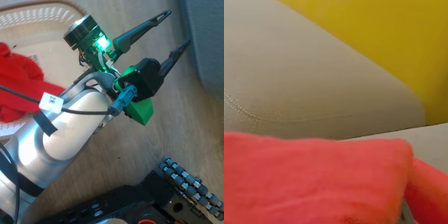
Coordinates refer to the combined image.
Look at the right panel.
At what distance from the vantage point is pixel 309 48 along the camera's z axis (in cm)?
88.7

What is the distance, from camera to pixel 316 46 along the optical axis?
0.910 meters

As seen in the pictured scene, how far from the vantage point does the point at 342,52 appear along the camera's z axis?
0.930m

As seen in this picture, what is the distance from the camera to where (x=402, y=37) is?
3.235 feet

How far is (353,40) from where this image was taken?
3.643ft

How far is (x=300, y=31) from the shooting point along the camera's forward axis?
97.9cm

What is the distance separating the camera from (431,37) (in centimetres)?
91.9

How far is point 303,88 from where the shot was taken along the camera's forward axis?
27.76 inches

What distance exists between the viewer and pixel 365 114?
0.755 m

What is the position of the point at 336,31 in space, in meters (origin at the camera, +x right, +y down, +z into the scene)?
(0.004, -0.254, 1.166)

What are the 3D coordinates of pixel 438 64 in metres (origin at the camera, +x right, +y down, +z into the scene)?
(0.255, -0.117, 0.901)

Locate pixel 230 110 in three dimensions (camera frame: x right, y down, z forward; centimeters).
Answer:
(-17.4, -0.3, 62.4)
